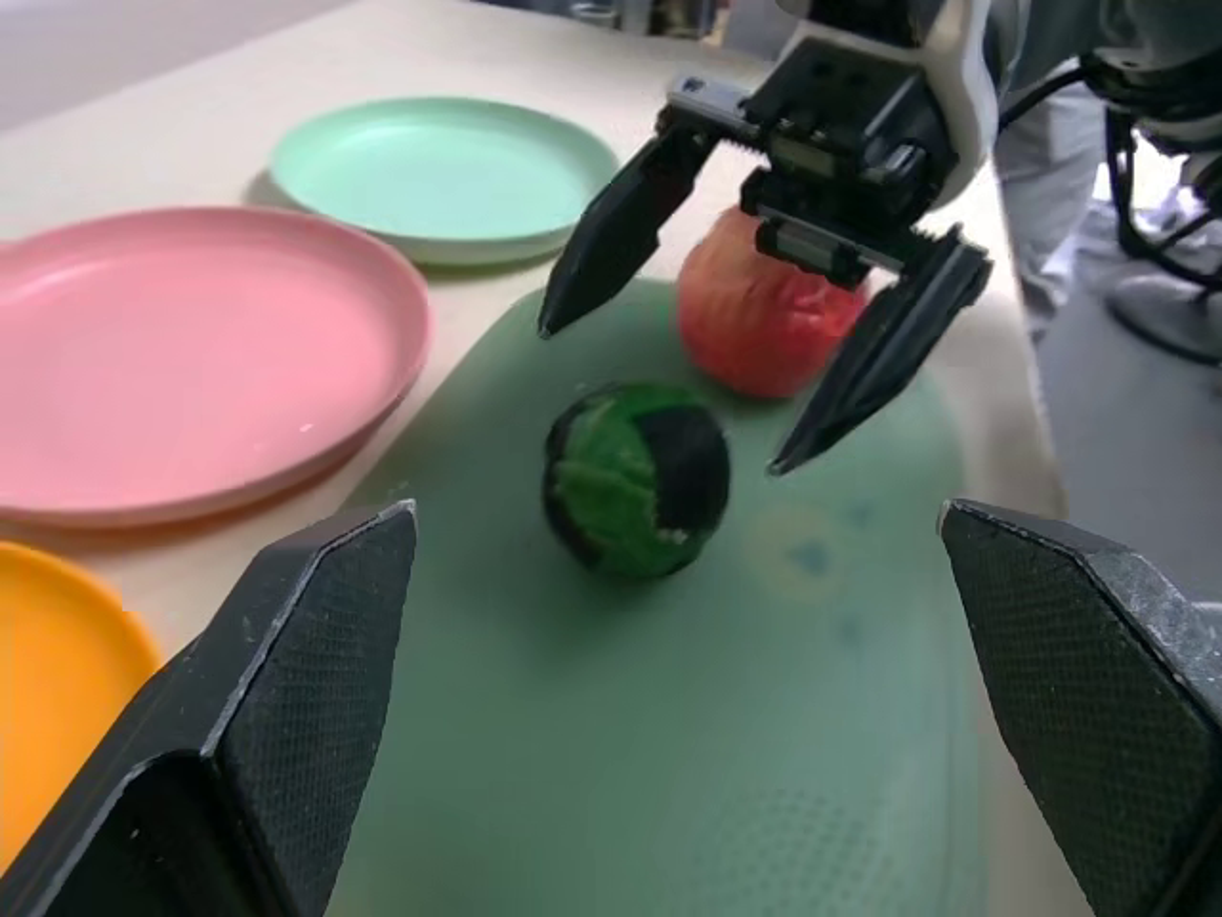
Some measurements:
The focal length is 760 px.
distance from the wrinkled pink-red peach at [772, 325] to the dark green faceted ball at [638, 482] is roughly 106mm
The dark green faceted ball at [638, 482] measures 56mm across.
